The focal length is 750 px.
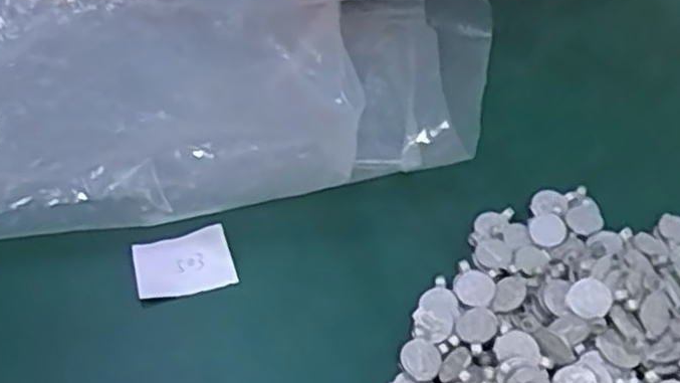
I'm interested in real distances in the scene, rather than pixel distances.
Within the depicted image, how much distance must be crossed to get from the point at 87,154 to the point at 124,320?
9.7 cm

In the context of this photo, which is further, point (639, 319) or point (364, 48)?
point (364, 48)

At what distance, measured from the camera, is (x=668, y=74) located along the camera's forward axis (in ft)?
1.698

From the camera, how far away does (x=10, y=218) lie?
38.4cm

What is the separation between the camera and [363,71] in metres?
0.484

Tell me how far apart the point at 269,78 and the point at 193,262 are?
0.432 ft

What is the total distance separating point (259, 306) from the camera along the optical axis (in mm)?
385

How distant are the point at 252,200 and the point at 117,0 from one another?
0.643 feet

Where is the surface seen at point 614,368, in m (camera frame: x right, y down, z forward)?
(0.125, 0.081, 0.351)

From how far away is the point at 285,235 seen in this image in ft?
1.336

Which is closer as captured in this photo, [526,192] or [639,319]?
[639,319]

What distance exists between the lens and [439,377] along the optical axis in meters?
0.362

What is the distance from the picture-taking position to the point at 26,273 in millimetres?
387

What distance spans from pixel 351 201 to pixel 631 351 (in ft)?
0.531

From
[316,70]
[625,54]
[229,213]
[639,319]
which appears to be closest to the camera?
[639,319]

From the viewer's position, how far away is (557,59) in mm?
520

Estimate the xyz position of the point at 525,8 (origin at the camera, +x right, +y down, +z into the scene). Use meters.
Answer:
(0.134, -0.132, 0.549)

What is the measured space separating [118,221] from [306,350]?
12.0cm

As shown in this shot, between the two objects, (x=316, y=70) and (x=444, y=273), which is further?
(x=316, y=70)

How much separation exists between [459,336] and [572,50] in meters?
0.253

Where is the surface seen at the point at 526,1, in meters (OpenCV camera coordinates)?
(0.136, -0.139, 0.553)

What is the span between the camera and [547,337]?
0.356 m

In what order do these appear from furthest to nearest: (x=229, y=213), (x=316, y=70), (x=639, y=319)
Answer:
(x=316, y=70) > (x=229, y=213) > (x=639, y=319)
